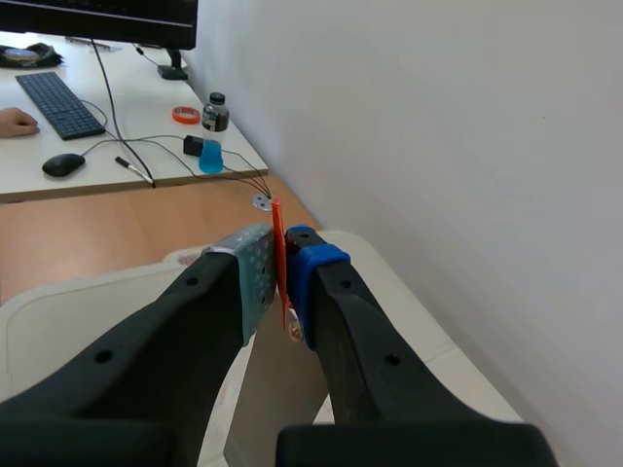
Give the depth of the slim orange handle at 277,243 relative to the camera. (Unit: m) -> 0.124
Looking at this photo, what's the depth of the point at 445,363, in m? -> 0.536
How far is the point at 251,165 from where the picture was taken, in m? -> 1.158
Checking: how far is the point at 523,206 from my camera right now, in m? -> 0.582
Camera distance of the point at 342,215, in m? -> 0.954
